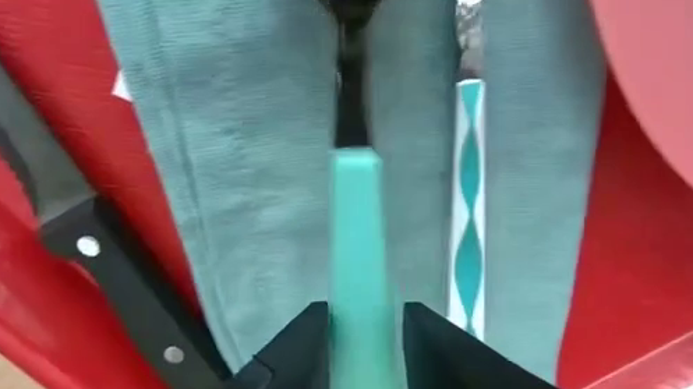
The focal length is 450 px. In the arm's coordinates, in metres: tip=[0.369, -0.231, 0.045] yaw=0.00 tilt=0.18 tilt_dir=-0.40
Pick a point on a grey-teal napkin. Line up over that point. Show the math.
Grey-teal napkin: at (243, 159)
Spot straight below the gripper: (372, 326)
Error right in the picture ≈ -0.028 m
Error up in the picture ≈ 0.036 m
Picture right, in the arm's axes = (cos(yaw), sin(yaw)) = (cos(0.00), sin(0.00)) = (1.000, 0.000)
Picture up, in the arm's axes = (-sin(yaw), cos(yaw)) = (0.000, 1.000)
Move = error right × picture right + error up × picture up = -0.028 × (1.000, 0.000) + 0.036 × (0.000, 1.000) = (-0.028, 0.036) m
New position = tip + move = (0.369, -0.231) + (-0.028, 0.036) = (0.341, -0.195) m
Length of the move = √((-0.028)² + 0.036²) = 0.046 m
Lined up to begin with (within 0.02 m)? 0.046 ≥ 0.02, so no
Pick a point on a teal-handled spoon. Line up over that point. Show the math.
Teal-handled spoon: at (356, 272)
Spot straight below the gripper: (372, 326)
Error right in the picture ≈ -0.006 m
Error up in the picture ≈ 0.019 m
Picture right, in the arm's axes = (cos(yaw), sin(yaw)) = (cos(0.00), sin(0.00)) = (1.000, 0.000)
Picture up, in the arm's axes = (-sin(yaw), cos(yaw)) = (0.000, 1.000)
Move = error right × picture right + error up × picture up = -0.006 × (1.000, 0.000) + 0.019 × (0.000, 1.000) = (-0.006, 0.019) m
New position = tip + move = (0.369, -0.231) + (-0.006, 0.019) = (0.363, -0.212) m
Length of the move = √((-0.006)² + 0.019²) = 0.01992 m
Lined up to begin with (within 0.02 m)? 0.01992 < 0.02, so yes
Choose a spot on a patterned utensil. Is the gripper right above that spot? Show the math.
Patterned utensil: at (470, 202)
Spot straight below the gripper: (372, 326)
Error right in the picture ≈ 0.033 m
Error up in the picture ≈ 0.023 m
Picture right, in the arm's axes = (cos(yaw), sin(yaw)) = (cos(0.00), sin(0.00)) = (1.000, 0.000)
Picture up, in the arm's axes = (-sin(yaw), cos(yaw)) = (0.000, 1.000)
Move = error right × picture right + error up × picture up = 0.033 × (1.000, 0.000) + 0.023 × (0.000, 1.000) = (0.033, 0.023) m
New position = tip + move = (0.369, -0.231) + (0.033, 0.023) = (0.402, -0.208) m
Length of the move = √(0.033² + 0.023²) = 0.040 m
Lined up (within 0.02 m)? 0.040 ≥ 0.02, so no
